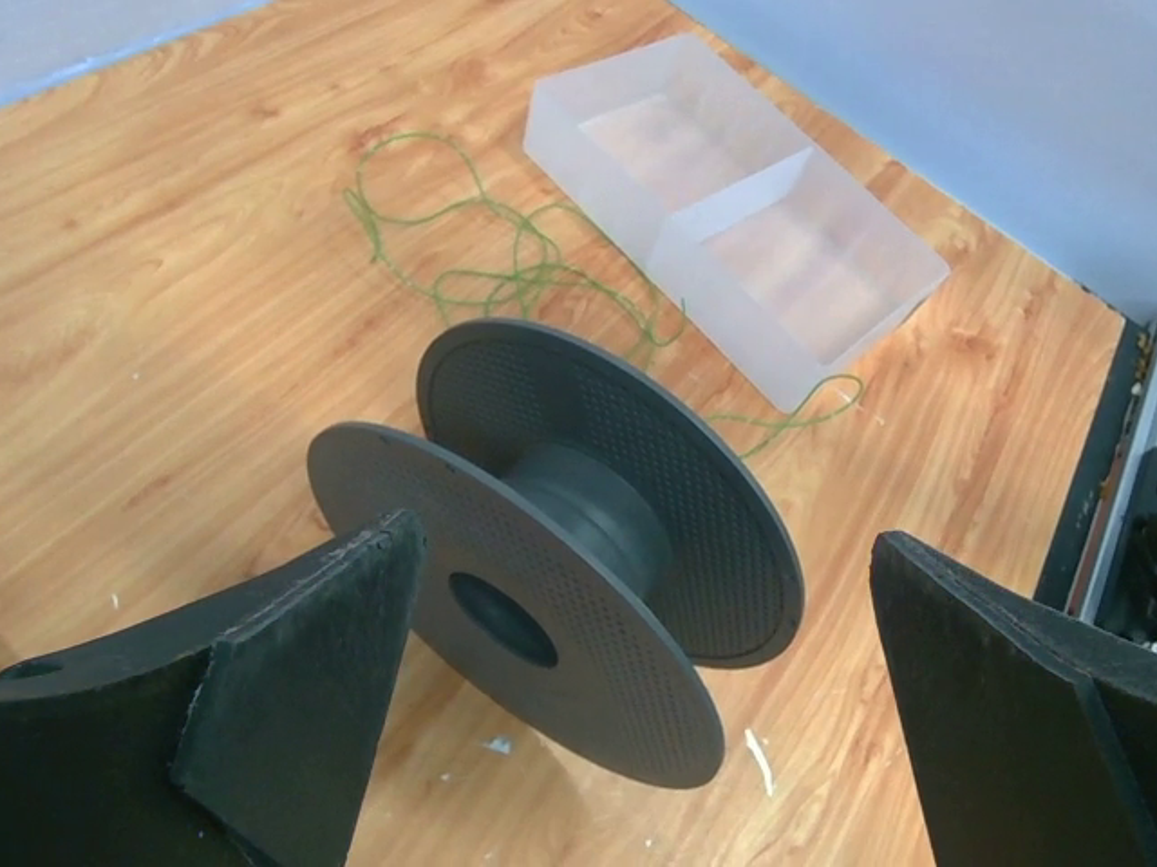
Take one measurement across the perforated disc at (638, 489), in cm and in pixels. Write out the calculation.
Physical size ≈ 17.9 cm
Edge pixels: (448, 330), (798, 624)
Size in the image = √((798 − 448)² + (624 − 330)²) = 457 px
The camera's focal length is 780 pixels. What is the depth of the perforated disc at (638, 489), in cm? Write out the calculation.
Depth = focal length × physical size ÷ size in the image = 780 × 17.9 ÷ 457 = 30.6 cm
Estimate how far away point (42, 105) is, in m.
0.48
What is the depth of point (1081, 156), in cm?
71.7
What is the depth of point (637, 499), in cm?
30.7
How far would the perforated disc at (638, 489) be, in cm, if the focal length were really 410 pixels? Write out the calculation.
Depth = focal length × physical size ÷ size in the image = 410 × 17.9 ÷ 457 = 16.1 cm
